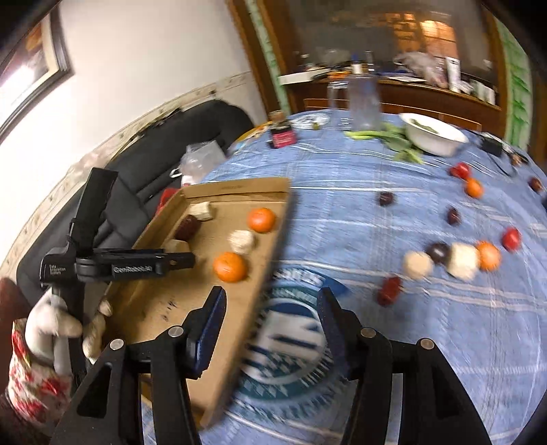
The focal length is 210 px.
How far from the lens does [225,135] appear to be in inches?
45.57

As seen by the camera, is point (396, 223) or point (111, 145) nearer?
point (396, 223)

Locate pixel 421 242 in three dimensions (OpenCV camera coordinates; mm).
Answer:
(171, 7, 193)

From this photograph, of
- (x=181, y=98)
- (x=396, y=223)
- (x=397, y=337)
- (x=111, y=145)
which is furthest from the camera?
(x=181, y=98)

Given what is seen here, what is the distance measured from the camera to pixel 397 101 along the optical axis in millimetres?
668

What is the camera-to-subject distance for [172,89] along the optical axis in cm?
101.9

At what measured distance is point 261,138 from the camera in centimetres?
52.7

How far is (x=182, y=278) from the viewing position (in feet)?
0.81

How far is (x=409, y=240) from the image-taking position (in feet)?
0.66

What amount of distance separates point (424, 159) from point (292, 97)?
1.10 m

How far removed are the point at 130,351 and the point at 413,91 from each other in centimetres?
106.9

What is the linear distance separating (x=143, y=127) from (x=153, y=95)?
225mm

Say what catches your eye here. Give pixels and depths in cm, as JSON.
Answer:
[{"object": "white bowl", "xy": [434, 137], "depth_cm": 25.8}]

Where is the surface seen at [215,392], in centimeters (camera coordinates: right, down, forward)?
(-3.9, 11.1, 11.6)

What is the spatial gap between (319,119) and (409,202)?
0.42m

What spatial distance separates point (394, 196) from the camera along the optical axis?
24.7 centimetres

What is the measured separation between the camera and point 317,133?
47.1cm

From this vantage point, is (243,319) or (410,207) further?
(410,207)
